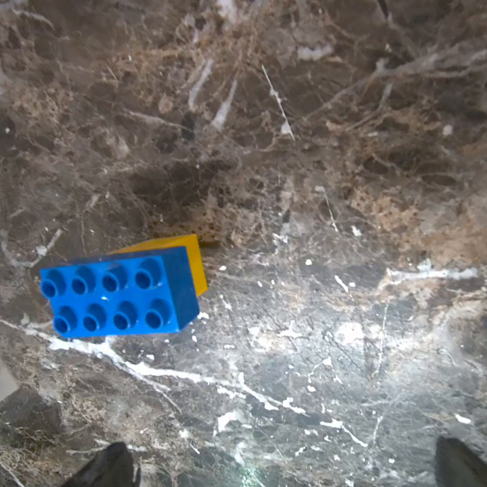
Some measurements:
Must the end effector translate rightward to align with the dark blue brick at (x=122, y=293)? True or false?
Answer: False.
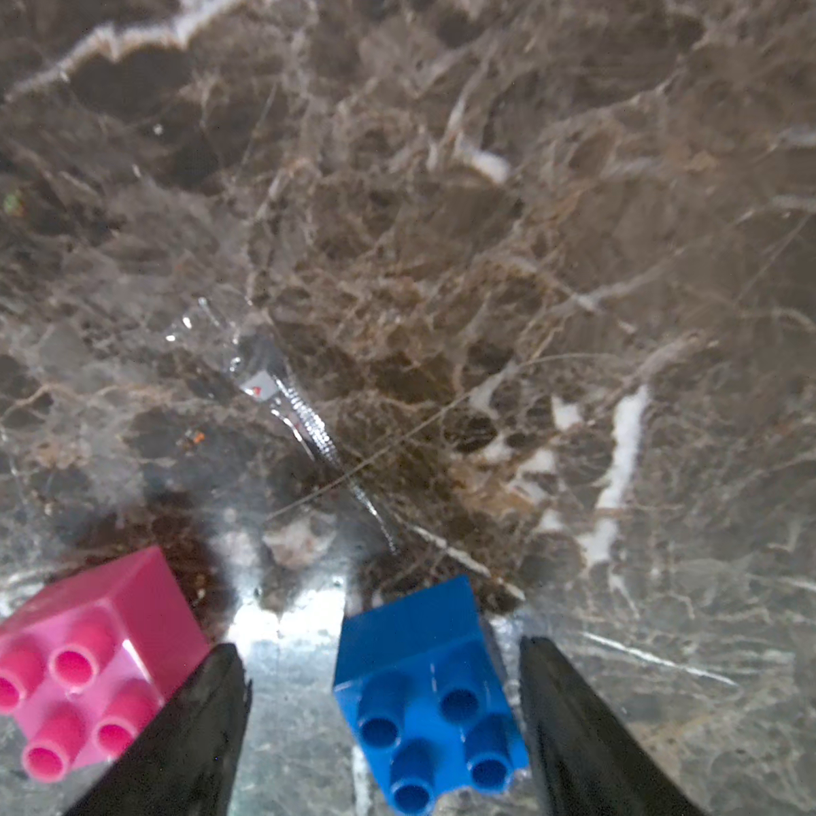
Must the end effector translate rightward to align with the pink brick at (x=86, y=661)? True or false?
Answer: False.
